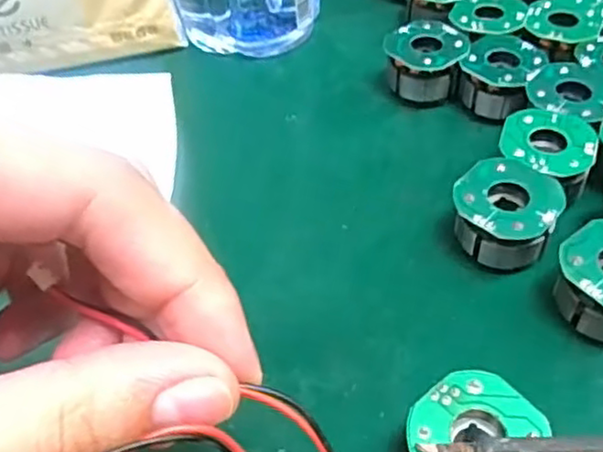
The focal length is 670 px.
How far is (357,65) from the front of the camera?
284 millimetres

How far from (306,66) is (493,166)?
4.29 inches

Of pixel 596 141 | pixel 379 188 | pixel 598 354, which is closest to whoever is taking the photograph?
pixel 598 354

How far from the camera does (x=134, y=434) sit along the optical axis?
9.7 cm

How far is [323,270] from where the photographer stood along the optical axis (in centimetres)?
21.2

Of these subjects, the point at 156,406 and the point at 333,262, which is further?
the point at 333,262

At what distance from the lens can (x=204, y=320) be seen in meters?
0.10

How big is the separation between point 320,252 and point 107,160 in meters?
0.12

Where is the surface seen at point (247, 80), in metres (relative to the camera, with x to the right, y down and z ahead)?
(-0.022, -0.060, 0.279)

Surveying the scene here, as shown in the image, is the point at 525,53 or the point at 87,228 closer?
the point at 87,228

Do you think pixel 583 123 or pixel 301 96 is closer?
pixel 583 123

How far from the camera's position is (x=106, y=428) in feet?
0.31

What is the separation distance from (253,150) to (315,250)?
0.05 metres

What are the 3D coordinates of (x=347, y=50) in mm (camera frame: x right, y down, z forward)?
(20, -76, 292)

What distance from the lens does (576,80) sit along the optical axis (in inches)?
9.33

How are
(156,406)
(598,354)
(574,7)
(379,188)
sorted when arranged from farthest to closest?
(574,7) > (379,188) > (598,354) > (156,406)

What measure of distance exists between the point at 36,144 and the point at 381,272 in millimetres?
134

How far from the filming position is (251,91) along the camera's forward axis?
0.900 feet

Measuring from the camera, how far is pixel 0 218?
9.3cm

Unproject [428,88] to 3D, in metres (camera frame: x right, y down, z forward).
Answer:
(0.049, -0.053, 0.256)

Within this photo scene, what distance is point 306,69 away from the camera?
0.28m

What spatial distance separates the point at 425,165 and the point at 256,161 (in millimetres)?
61

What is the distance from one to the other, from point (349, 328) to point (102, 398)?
0.367ft
